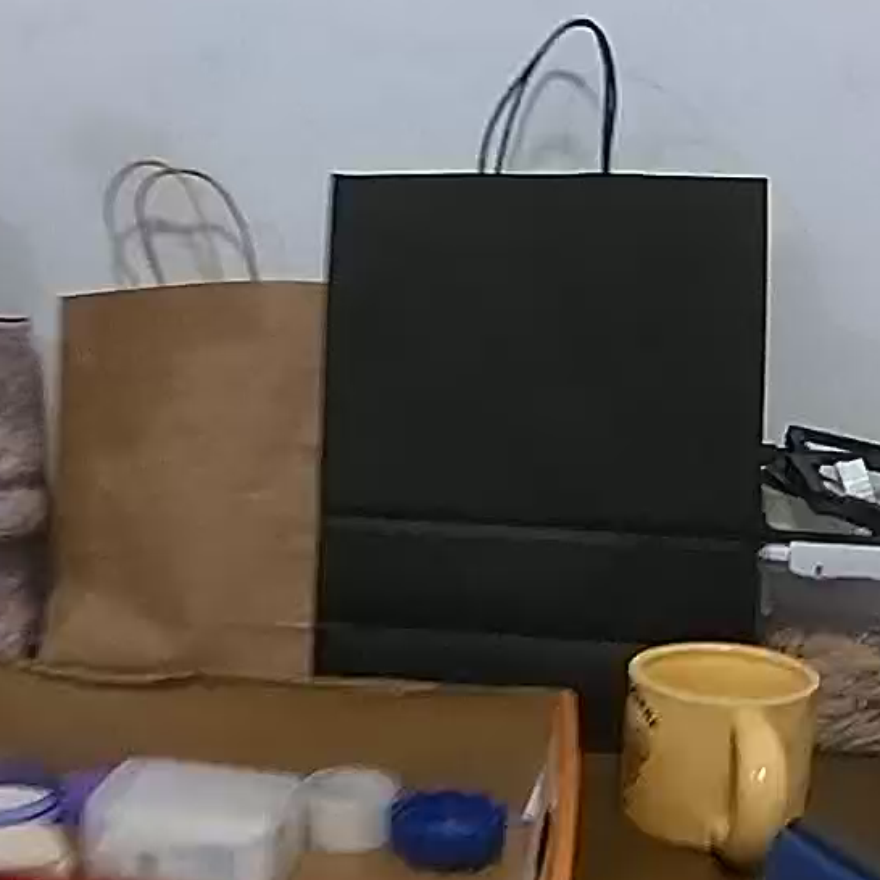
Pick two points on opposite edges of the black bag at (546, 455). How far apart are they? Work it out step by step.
True size ~ 25.3 cm
Endpoints: (322, 449), (763, 462)
Size in pixels = sqrt((763 - 322)**2 + (462 - 449)**2) = 441 px
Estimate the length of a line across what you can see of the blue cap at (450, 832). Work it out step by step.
True size ~ 5.4 cm
Endpoints: (389, 832), (508, 832)
Size in pixels = 508 - 389 = 119 px
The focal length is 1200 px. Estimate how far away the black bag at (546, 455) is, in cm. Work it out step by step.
Distance from the camera = focal length * true size / size in pixels = 1200 * 25.3 / 441 = 68.8 cm
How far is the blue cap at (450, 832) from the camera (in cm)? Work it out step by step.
Distance from the camera = focal length * true size / size in pixels = 1200 * 5.4 / 119 = 54.5 cm
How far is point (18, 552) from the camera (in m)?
0.818
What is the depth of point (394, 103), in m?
0.762
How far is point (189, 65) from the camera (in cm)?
79.0
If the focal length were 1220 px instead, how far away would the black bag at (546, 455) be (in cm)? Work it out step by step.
Distance from the camera = focal length * true size / size in pixels = 1220 * 25.3 / 441 = 70.0 cm
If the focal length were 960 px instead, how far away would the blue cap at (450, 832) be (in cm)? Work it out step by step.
Distance from the camera = focal length * true size / size in pixels = 960 * 5.4 / 119 = 43.6 cm
